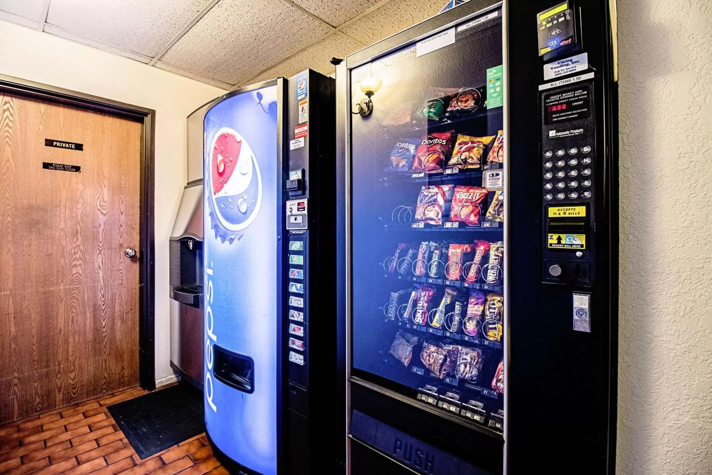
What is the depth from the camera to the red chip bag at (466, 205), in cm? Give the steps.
Edge pixels: (476, 186), (468, 225)
True size parallel to the image plane ≈ 12.8 cm
Size in the image = √((476 − 468)² + (225 − 186)²) = 40 px
Focal length ≈ 340 px
Depth = focal length × true size ÷ size in the image = 340 × 12.8 ÷ 40 = 108.8 cm
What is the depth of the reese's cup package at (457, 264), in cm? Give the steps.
Edge pixels: (460, 244), (453, 280)
True size parallel to the image plane ≈ 12.6 cm
Size in the image = √((460 − 453)² + (280 − 244)²) = 37 px
Depth = focal length × true size ÷ size in the image = 340 × 12.6 ÷ 37 = 115.8 cm
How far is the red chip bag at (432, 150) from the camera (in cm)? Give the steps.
Edge pixels: (452, 132), (412, 172)
True size parallel to the image plane ≈ 19.8 cm
Size in the image = √((452 − 412)² + (172 − 132)²) = 57 px
Depth = focal length × true size ÷ size in the image = 340 × 19.8 ÷ 57 = 118.1 cm
